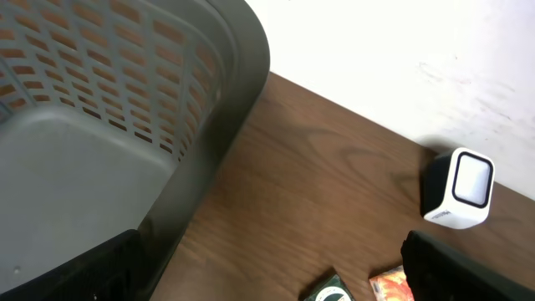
Q1. Work out how far left or right the grey basket at column 135, row 75 is from the claw.
A1. Left 12.8 cm

Q2. What is the depth gap between the gripper fingertips and the grey basket at column 135, row 75, along the approach direction only?
A2. 19.3 cm

